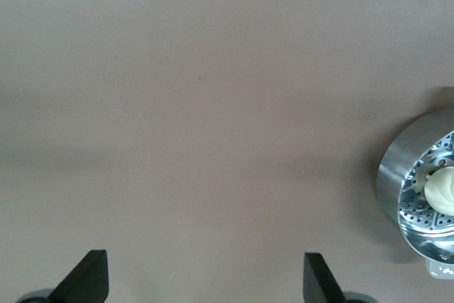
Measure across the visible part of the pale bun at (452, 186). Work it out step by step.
Actual size ≈ 7.6 cm
Edge pixels: (452, 167), (452, 215)
Size in the image = 215 − 167 = 48 px
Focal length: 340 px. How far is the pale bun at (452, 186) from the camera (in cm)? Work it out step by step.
Depth = focal length × actual size / size in the image = 340 × 7.6 / 48 = 53.8 cm
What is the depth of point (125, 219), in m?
0.574
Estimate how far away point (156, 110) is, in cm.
51.0
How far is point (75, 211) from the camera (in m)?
0.567
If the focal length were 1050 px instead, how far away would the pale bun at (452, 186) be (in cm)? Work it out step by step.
Depth = focal length × actual size / size in the image = 1050 × 7.6 / 48 = 166.2 cm
